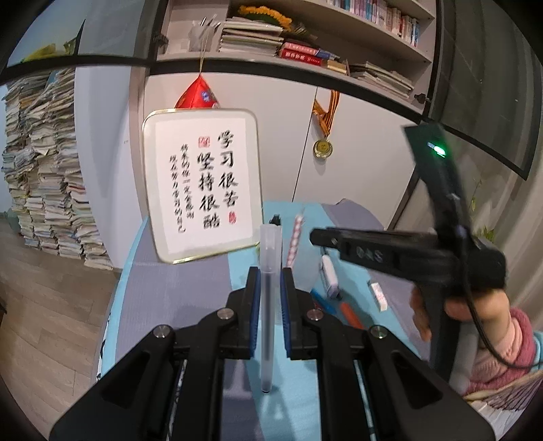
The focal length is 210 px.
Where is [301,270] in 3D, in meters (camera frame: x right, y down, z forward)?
(0.048, 0.084, 0.345)

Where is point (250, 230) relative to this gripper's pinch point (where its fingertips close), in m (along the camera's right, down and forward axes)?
(-0.038, -0.020, 0.236)

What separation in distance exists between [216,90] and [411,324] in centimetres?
71.1

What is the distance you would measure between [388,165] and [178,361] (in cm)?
88.5

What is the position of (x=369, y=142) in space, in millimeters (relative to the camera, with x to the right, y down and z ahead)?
(350, -288, 660)

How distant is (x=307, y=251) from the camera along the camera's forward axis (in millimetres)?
390

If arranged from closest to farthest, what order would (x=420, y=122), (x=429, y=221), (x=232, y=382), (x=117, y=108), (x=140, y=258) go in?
(x=232, y=382) < (x=140, y=258) < (x=117, y=108) < (x=420, y=122) < (x=429, y=221)

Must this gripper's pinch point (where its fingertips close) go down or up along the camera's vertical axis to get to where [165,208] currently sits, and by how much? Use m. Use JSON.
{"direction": "up", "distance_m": 0.055}

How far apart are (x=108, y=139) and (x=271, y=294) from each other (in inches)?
25.57

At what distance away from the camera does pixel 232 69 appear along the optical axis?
47.4 cm

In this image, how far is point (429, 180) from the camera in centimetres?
9.6

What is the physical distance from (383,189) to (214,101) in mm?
731

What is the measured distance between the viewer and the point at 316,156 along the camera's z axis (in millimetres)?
669

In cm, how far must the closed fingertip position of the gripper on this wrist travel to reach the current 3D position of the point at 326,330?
6.6

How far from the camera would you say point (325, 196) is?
77.3 centimetres

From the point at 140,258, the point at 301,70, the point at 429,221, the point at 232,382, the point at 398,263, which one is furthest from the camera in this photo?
the point at 429,221

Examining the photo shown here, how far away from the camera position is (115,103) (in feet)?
1.26

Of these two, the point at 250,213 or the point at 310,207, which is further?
the point at 310,207

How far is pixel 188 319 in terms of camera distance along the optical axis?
238 millimetres

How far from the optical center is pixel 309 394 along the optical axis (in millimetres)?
178

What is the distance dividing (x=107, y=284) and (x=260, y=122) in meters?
0.98

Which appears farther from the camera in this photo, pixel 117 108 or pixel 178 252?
pixel 117 108

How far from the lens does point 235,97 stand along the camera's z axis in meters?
0.51

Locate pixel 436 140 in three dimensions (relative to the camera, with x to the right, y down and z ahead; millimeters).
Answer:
(99, -49, 89)

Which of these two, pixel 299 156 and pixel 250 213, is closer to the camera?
pixel 250 213

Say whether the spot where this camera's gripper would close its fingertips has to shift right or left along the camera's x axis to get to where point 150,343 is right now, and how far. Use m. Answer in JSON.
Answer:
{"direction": "left", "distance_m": 0.043}

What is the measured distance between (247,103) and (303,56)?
234 mm
